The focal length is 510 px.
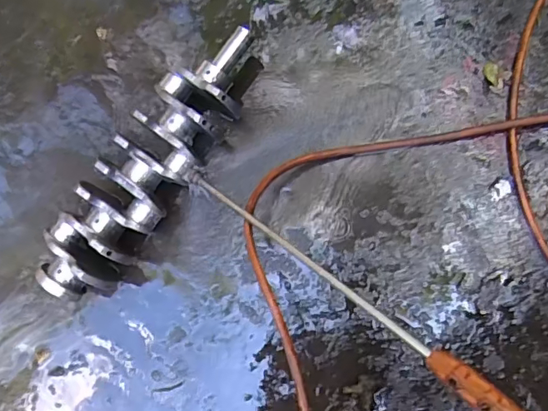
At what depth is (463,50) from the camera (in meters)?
0.902

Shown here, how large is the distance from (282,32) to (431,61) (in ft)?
0.914

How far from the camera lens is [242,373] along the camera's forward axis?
35.25 inches

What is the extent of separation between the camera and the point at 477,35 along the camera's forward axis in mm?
902

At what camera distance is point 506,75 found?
34.79 inches

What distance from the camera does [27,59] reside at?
1.014 meters

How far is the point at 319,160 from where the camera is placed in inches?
35.70

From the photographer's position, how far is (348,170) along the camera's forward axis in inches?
35.70

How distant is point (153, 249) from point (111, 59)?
1.263 ft

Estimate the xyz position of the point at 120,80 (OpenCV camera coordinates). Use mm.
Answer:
(-302, -247, 1000)

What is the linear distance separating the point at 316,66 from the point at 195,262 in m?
0.424

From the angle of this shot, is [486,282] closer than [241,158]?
Yes

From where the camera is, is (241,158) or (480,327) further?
(241,158)

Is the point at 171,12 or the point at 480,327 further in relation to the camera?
the point at 171,12

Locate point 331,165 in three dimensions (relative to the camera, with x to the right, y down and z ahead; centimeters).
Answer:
(10.2, -7.2, 90.9)

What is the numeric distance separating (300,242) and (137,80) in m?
0.449

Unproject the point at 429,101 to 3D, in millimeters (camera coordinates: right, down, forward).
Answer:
(275, -185, 899)

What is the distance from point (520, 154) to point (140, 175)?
651 millimetres

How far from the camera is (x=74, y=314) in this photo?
943mm

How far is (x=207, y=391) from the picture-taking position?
891mm

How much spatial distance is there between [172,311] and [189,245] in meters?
0.122
